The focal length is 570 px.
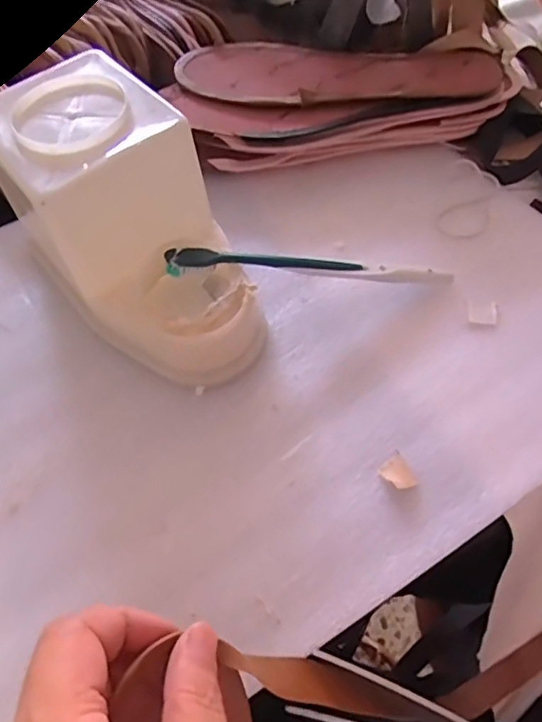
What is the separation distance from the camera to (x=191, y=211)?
13.49 inches

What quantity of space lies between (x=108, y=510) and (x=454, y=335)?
0.765ft

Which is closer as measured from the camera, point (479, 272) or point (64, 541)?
point (64, 541)

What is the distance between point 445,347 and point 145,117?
22.4cm

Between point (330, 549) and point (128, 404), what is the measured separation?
148 mm

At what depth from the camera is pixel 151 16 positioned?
1.625 feet

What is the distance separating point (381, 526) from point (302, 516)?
42 mm

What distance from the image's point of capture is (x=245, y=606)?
10.99 inches

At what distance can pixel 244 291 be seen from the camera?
13.15 inches

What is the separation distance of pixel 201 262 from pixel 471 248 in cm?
19.4

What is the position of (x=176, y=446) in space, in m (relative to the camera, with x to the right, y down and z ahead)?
(-0.055, 0.050, 0.331)

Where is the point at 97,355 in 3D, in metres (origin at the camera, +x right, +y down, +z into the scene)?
(-0.111, -0.003, 0.362)

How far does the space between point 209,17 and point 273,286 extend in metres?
0.264

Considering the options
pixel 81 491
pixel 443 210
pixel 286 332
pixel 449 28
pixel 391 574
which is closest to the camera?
pixel 391 574

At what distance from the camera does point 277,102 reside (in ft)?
1.422

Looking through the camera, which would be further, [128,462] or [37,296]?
[37,296]

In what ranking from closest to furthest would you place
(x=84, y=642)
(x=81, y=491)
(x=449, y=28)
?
(x=84, y=642), (x=81, y=491), (x=449, y=28)

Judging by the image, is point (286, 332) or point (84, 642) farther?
point (286, 332)

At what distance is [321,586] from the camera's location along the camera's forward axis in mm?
282

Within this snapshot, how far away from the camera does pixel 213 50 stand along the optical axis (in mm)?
472

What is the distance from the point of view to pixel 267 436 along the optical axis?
1.078ft

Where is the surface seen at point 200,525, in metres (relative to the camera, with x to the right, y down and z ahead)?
(-0.038, 0.089, 0.305)

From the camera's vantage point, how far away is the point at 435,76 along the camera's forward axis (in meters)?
0.437
